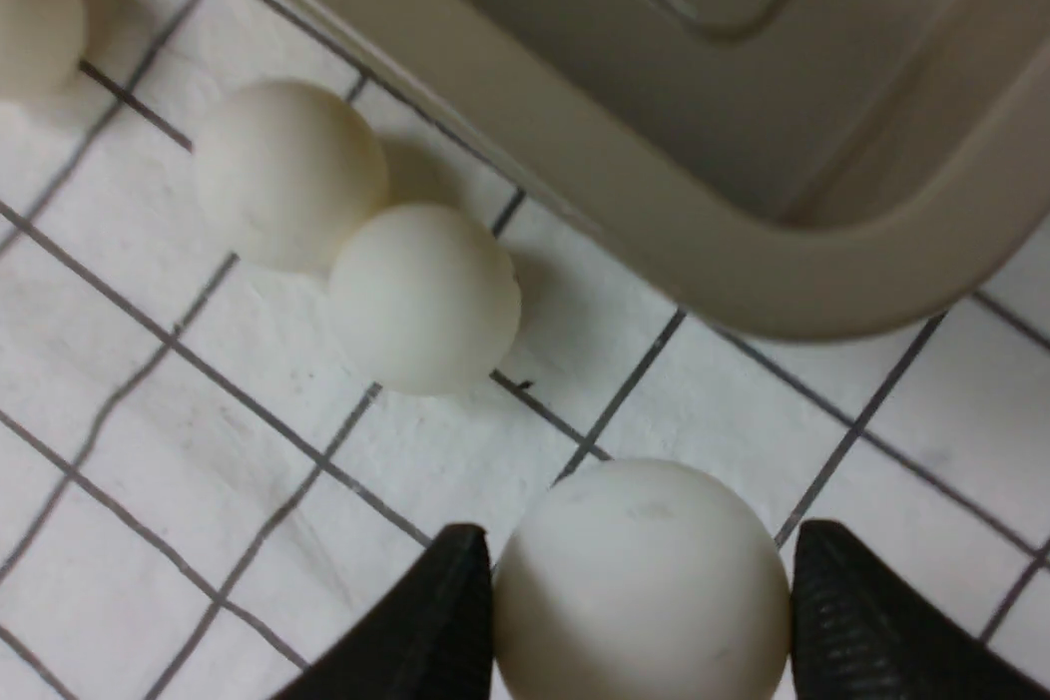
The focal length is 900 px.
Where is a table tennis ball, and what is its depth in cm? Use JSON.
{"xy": [642, 591], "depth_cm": 10.0}
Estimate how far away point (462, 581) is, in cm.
9.9
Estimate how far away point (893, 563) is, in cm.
18.7
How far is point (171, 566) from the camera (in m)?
0.200
